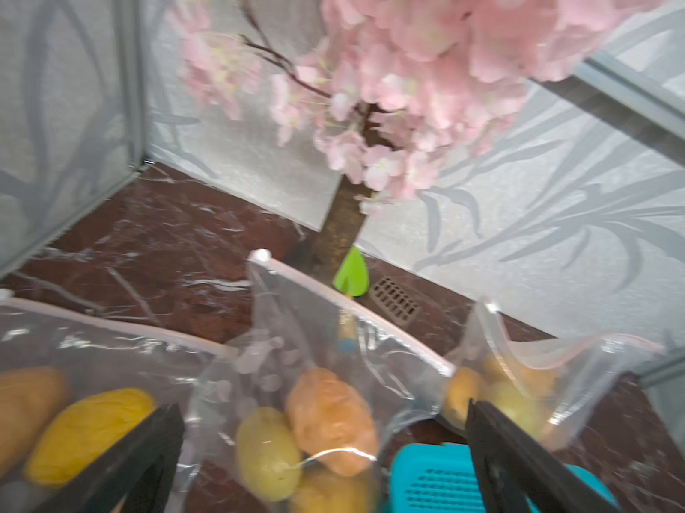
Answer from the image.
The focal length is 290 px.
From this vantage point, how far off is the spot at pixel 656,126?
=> 43.5 centimetres
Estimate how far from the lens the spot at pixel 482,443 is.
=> 8.9 centimetres
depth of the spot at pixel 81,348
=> 27.9 centimetres
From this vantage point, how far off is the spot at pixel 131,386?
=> 28.5 centimetres
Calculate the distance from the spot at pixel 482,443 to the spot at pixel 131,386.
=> 33.5 centimetres
